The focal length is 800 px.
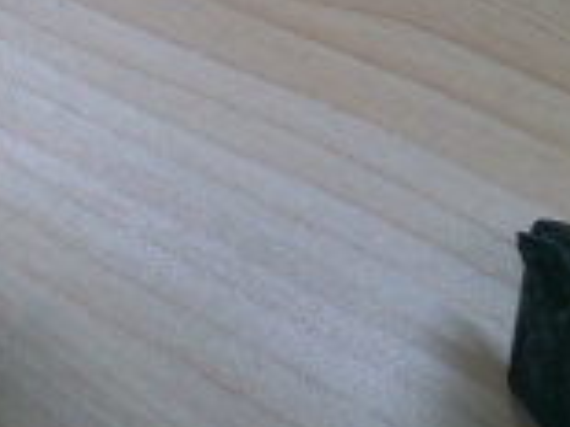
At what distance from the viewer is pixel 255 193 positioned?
0.389 ft

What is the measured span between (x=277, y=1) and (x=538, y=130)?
0.05 meters

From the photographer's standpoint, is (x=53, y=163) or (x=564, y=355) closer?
(x=564, y=355)

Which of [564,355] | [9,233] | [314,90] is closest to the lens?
[564,355]

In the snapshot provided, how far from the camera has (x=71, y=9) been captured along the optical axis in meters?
0.13

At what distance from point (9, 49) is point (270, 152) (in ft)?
0.15

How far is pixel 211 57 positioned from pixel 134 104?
1.6 centimetres

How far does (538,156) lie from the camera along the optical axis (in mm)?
129

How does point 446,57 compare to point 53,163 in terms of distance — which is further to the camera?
point 446,57

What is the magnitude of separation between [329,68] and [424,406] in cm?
5.6

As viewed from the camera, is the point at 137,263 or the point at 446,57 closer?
the point at 137,263

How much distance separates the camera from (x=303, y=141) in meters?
0.12

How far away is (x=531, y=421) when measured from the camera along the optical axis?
0.11 metres

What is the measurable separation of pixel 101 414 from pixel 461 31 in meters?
0.09

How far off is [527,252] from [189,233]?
0.147 ft

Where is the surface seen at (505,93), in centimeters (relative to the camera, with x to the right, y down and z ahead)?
(3.4, -1.9, 13.4)

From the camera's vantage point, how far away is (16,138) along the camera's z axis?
11.7 cm

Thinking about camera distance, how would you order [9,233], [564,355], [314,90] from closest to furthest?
[564,355]
[9,233]
[314,90]

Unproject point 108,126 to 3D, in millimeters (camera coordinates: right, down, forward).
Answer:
(-27, -13, 121)

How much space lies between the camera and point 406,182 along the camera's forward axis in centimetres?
12.3

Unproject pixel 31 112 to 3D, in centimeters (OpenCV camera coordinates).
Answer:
(-4.0, -1.6, 12.0)

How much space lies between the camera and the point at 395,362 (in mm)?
109

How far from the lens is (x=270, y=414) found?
0.10 metres
